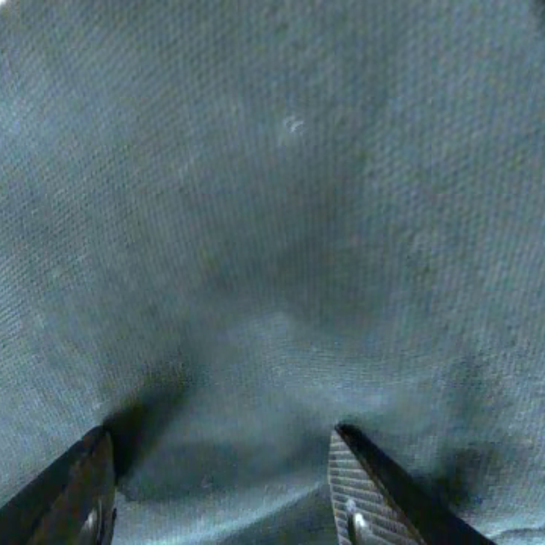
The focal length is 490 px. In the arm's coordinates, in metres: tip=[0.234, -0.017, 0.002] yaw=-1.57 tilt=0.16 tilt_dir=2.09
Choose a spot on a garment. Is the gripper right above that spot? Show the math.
Garment: pixel (223, 226)
Spot straight below the gripper: (235, 436)
Offset right in the image ≈ -0.002 m
Offset up in the image ≈ 0.045 m
Image right, in the arm's axes = (cos(yaw), sin(yaw)) = (cos(-1.57), sin(-1.57)) = (0.001, -1.000)
Image up, in the arm's axes = (-sin(yaw), cos(yaw)) = (1.000, 0.001)
Move = offset right × image right + offset up × image up = -0.002 × (0.001, -1.000) + 0.045 × (1.000, 0.001) = (0.045, 0.002) m
Goal = tip + move = (0.234, -0.017) + (0.045, 0.002) = (0.279, -0.015) m
Length of the move = √(0.045² + 0.002²) = 0.045 m
Lined up (within 0.02 m)? 0.045 ≥ 0.02, so no
